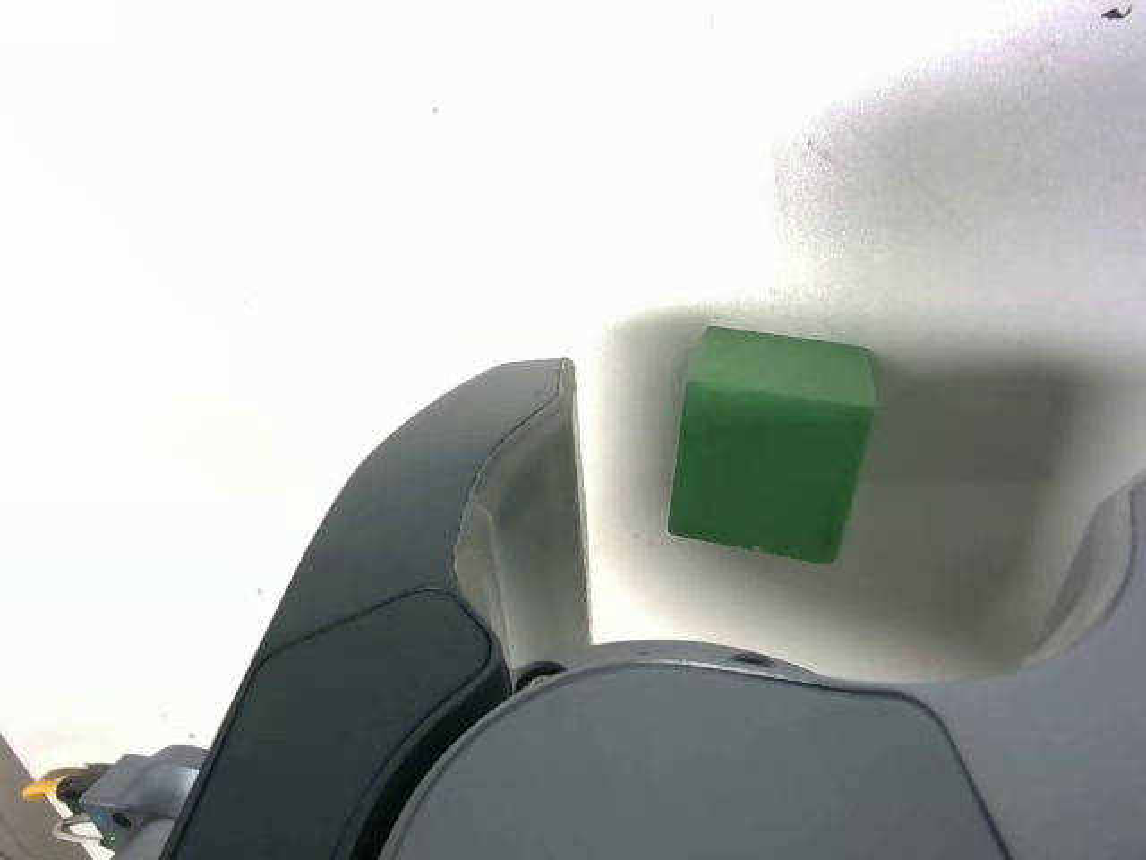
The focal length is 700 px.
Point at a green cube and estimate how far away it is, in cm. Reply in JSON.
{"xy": [770, 443], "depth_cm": 15.1}
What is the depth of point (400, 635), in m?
0.070
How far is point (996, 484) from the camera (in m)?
0.179
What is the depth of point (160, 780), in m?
0.352
